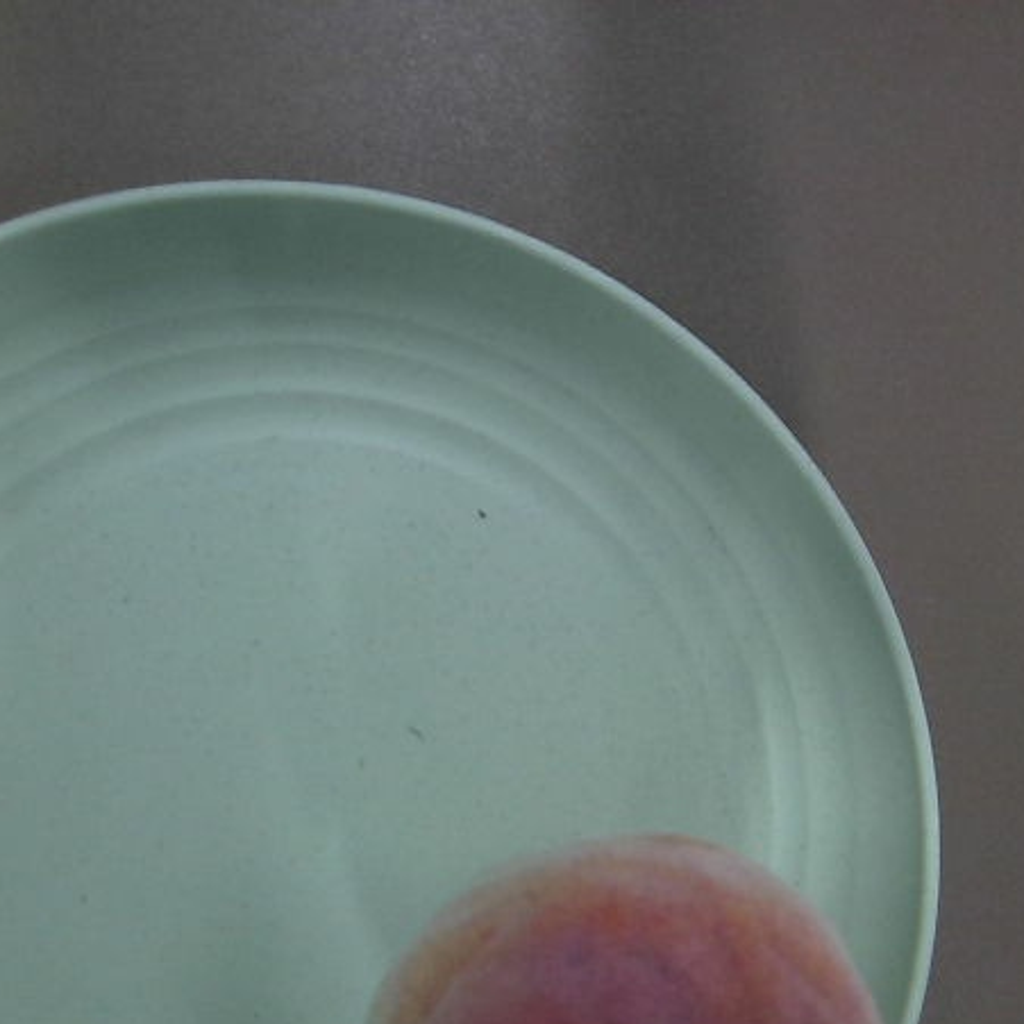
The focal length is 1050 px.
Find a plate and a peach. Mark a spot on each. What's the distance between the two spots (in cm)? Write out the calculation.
Plate: at (305, 557), depth ≈ 19.6 cm
Peach: at (632, 963), depth ≈ 18.3 cm
Offset in the image plane ≈ 9.3 cm
Depth offset = 19.6 - 18.3 = 1.3 cm
Distance = sqrt(offset in the image plane^2 + depth offset^2) = sqrt(9.3^2 + 1.3^2) = 9.4 cm
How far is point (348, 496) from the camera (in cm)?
19.6
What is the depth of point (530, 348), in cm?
19.0
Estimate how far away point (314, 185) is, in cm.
17.5
